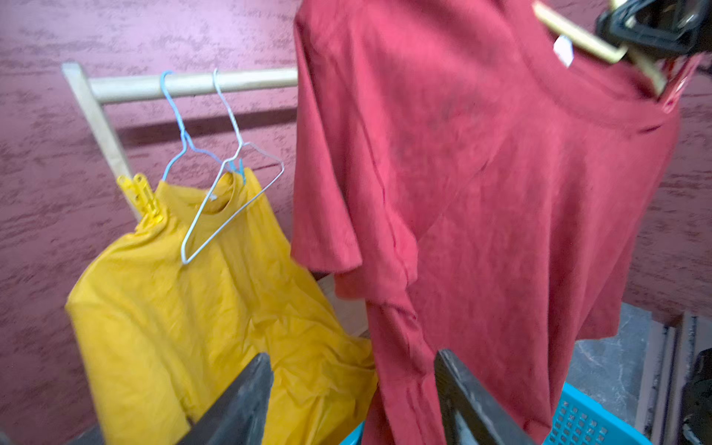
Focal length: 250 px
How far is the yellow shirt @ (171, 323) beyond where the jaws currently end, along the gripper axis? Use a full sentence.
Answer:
Looking down the gripper's axis, the fingertips are behind the yellow shirt @ (171, 323) by 16.2 cm.
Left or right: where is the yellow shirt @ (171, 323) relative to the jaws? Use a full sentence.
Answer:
In the photo, the yellow shirt @ (171, 323) is found to the left of the gripper.
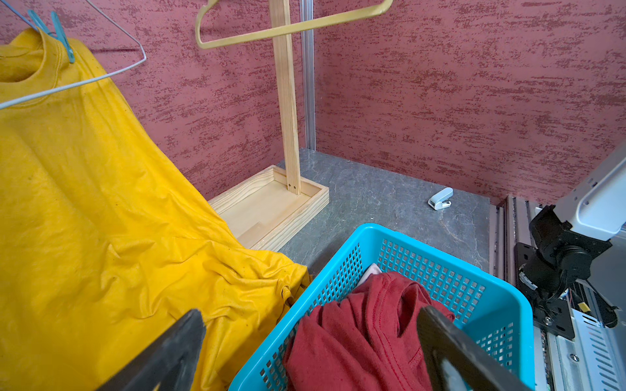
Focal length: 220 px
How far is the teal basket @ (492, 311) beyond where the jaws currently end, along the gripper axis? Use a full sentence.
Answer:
Looking down the gripper's axis, the fingertips are behind the teal basket @ (492, 311) by 16.3 cm.
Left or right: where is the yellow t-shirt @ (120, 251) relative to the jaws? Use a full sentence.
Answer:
In the photo, the yellow t-shirt @ (120, 251) is found to the left of the gripper.
